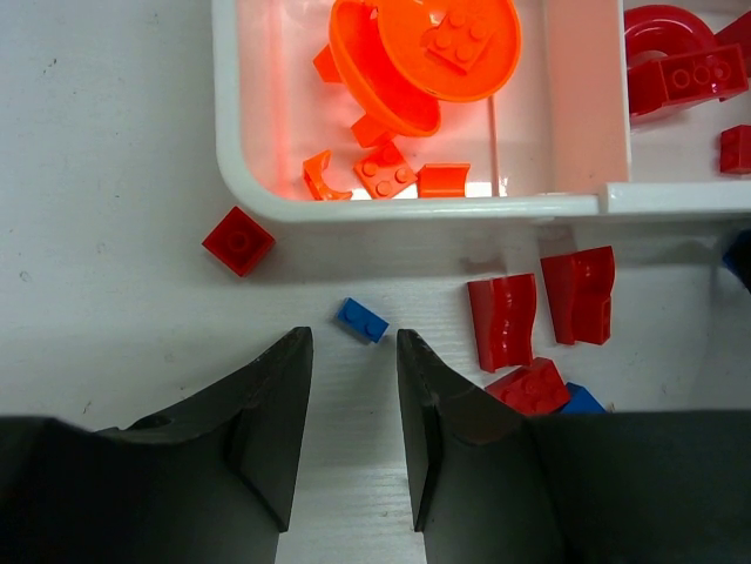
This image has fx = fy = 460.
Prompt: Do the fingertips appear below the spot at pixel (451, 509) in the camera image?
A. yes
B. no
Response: B. no

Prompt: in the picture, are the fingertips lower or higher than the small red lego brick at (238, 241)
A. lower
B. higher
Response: A. lower

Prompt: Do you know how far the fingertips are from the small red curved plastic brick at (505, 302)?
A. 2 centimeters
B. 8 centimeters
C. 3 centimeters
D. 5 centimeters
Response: D. 5 centimeters

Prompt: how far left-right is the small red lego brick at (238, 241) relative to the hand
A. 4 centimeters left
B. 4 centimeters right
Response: A. 4 centimeters left

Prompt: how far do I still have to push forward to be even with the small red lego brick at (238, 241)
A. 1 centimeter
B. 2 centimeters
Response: B. 2 centimeters

